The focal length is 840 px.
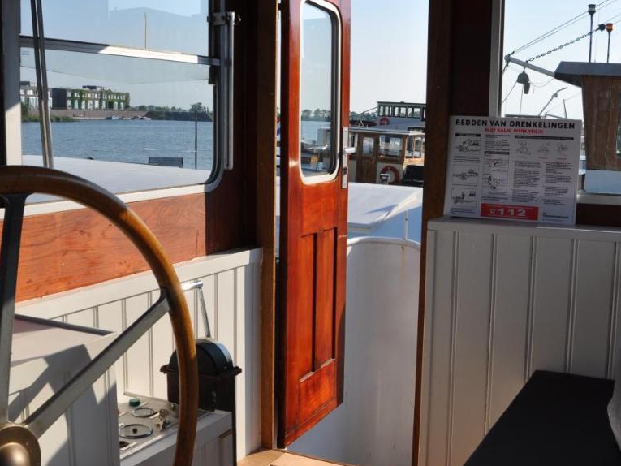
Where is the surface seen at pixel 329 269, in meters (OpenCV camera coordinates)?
(0.07, 0.15, 3.34)

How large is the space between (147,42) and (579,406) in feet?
5.03

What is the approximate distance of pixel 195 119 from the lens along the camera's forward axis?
2658mm

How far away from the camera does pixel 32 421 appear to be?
45.9 inches

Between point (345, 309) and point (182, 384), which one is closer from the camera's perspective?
point (182, 384)

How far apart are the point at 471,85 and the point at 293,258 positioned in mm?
883

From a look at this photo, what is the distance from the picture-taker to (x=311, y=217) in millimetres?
3155

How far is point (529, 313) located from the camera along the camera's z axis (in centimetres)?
244

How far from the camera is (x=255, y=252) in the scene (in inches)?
113

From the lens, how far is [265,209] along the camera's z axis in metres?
2.88

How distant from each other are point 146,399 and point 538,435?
920 mm

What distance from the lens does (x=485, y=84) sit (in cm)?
260

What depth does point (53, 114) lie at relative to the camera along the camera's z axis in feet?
6.81

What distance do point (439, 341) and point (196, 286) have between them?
76cm

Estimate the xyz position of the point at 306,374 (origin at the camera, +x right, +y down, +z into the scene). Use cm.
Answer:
(-2, 53, 316)

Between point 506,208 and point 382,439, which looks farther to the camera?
point 382,439

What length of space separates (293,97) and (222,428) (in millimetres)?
1360

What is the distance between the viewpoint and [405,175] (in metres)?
4.65

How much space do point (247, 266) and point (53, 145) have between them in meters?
0.93

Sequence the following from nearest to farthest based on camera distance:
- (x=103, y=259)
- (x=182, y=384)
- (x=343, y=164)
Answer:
(x=182, y=384) < (x=103, y=259) < (x=343, y=164)

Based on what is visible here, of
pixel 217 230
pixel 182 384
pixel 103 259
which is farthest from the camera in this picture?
pixel 217 230

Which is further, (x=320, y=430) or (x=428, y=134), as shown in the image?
(x=320, y=430)

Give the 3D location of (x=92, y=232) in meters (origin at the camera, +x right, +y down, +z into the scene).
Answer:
(-0.57, 0.00, 2.22)
